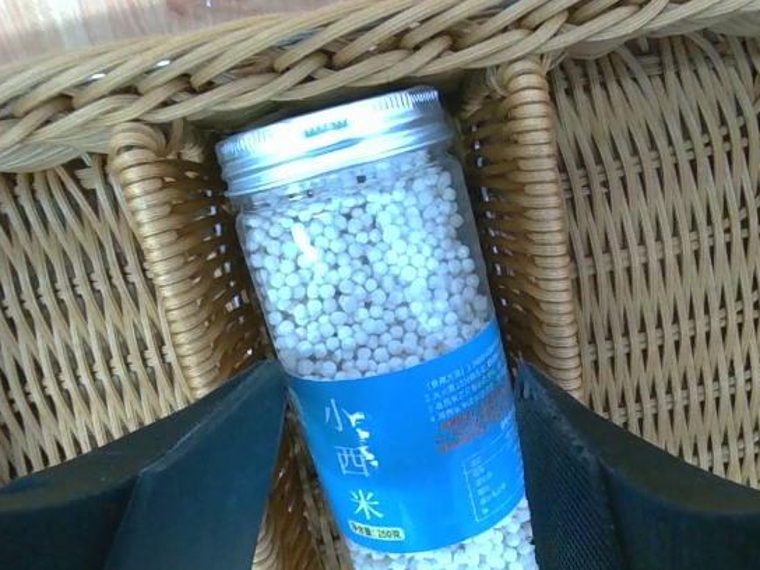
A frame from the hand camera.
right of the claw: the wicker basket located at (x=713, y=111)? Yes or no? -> Yes.
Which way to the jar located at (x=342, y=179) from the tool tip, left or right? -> Left.
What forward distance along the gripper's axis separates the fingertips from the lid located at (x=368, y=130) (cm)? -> 2.9 centimetres.
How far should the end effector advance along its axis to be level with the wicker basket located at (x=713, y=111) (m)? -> 0.083 metres.
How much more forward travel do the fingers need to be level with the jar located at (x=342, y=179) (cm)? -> 2.2 centimetres.
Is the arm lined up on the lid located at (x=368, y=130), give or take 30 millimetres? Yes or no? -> No.
